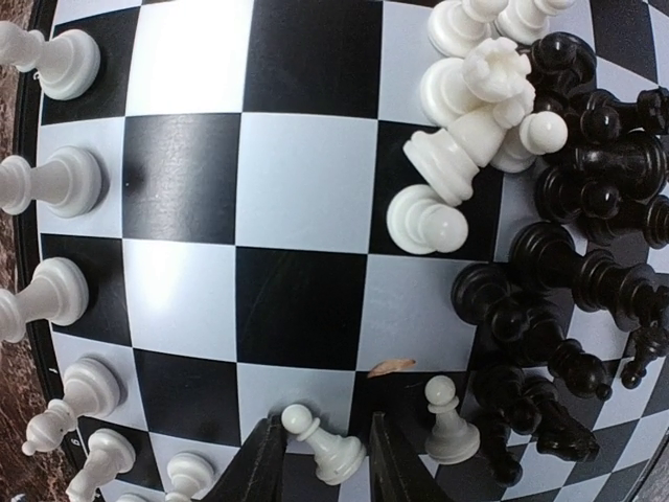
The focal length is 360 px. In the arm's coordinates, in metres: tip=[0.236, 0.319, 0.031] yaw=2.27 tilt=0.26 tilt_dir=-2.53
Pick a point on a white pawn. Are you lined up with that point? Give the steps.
White pawn: pixel (338, 455)
Going straight down, the gripper lands at: (326, 433)
Error right in the picture ≈ 0.003 m
Error up in the picture ≈ 0.001 m
Picture right, in the arm's axes = (cos(yaw), sin(yaw)) = (cos(2.27), sin(2.27)) = (-0.644, 0.765)
Picture up, in the arm's axes = (-sin(yaw), cos(yaw)) = (-0.765, -0.644)
Move = error right · picture right + error up · picture up = 0.003 · (-0.644, 0.765) + 0.001 · (-0.765, -0.644) = (-0.003, 0.002) m
Target = tip + move = (0.236, 0.319) + (-0.003, 0.002) = (0.233, 0.321) m
Length of the move = √((-0.003)² + 0.002²) = 0.004 m
Lined up (within 0.02 m)? 0.004 < 0.02, so yes
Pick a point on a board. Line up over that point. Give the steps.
Board: pixel (247, 124)
Going straight down, the gripper lands at: (326, 433)
Error right in the picture ≈ -0.018 m
Error up in the picture ≈ 0.083 m
Picture right, in the arm's axes = (cos(yaw), sin(yaw)) = (cos(2.27), sin(2.27)) = (-0.644, 0.765)
Picture up, in the arm's axes = (-sin(yaw), cos(yaw)) = (-0.765, -0.644)
Move = error right · picture right + error up · picture up = -0.018 · (-0.644, 0.765) + 0.083 · (-0.765, -0.644) = (-0.052, -0.067) m
Target = tip + move = (0.236, 0.319) + (-0.052, -0.067) = (0.184, 0.252) m
Length of the move = √((-0.052)² + (-0.067)²) = 0.085 m
Lined up before the move (within 0.02 m)? 0.085 ≥ 0.02, so no
